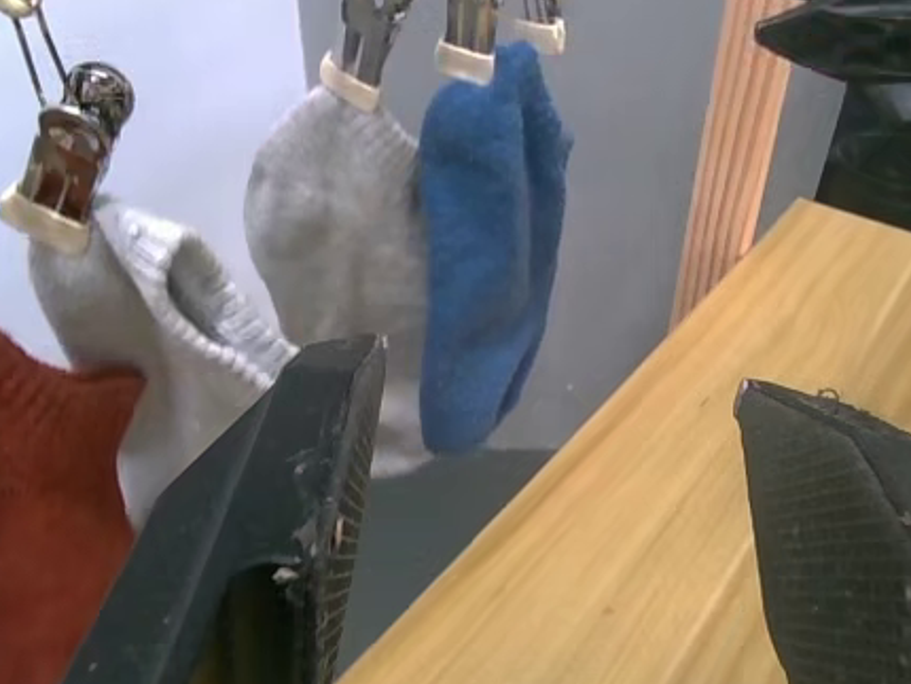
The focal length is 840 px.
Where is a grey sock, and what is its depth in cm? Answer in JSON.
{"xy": [333, 221], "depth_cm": 30.8}
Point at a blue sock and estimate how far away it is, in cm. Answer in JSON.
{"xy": [475, 181], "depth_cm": 31.4}
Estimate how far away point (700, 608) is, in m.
0.364
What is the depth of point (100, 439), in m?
0.242
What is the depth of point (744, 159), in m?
0.559
